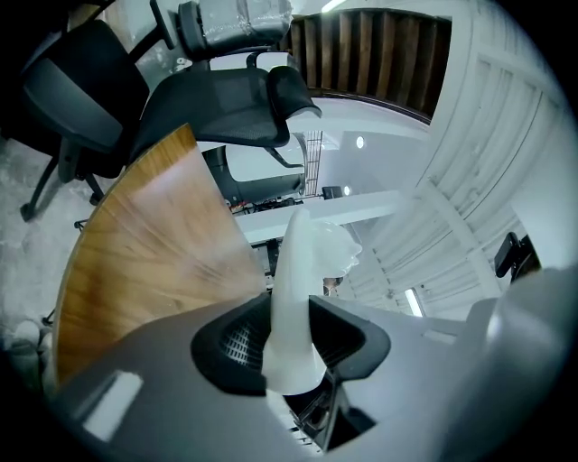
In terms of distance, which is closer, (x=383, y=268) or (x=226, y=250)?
(x=226, y=250)

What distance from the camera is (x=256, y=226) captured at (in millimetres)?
1350

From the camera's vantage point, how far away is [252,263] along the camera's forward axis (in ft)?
2.391

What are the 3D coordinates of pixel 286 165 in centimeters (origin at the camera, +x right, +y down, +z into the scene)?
(-2.7, -66.6, 134.4)

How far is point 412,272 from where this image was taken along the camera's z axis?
173.3 cm

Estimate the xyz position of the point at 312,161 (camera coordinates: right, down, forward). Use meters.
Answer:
(1.333, -3.814, 7.188)

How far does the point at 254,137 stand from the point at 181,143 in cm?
20.0

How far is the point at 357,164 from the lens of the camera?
216.05 inches

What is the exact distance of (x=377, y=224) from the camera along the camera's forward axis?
86.54 inches

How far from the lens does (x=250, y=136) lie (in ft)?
1.132

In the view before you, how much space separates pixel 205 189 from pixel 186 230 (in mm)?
157

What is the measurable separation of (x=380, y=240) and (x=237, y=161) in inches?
107.52

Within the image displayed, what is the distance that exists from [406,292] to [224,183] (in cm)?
278.3

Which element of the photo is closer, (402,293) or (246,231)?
(246,231)

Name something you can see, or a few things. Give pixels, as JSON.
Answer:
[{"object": "table", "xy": [144, 243]}]

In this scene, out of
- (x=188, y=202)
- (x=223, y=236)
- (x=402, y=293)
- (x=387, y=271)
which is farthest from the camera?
(x=387, y=271)

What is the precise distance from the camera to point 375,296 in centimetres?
280.8

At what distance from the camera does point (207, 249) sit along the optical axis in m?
0.298
